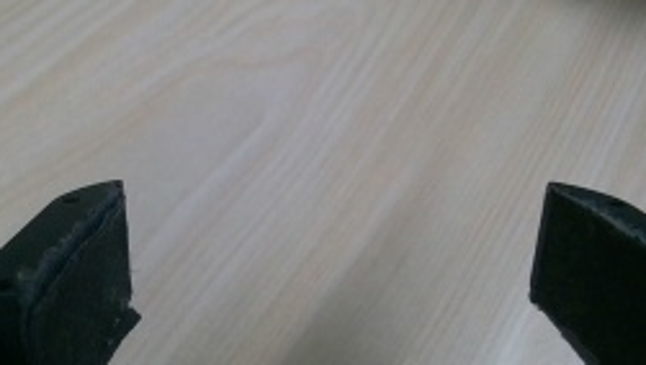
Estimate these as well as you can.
Of the point at [202, 299] and the point at [312, 140], the camera is closer to the point at [202, 299].
Looking through the camera, the point at [119, 44] is about 171 millimeters away.
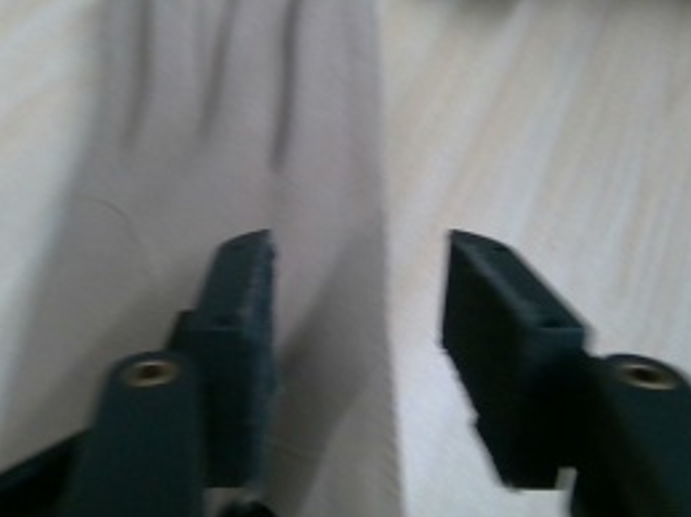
Of the point at [510, 422] and the point at [462, 486], the camera is closer to the point at [510, 422].
Looking through the camera, the point at [660, 99] is about 245 millimeters away.
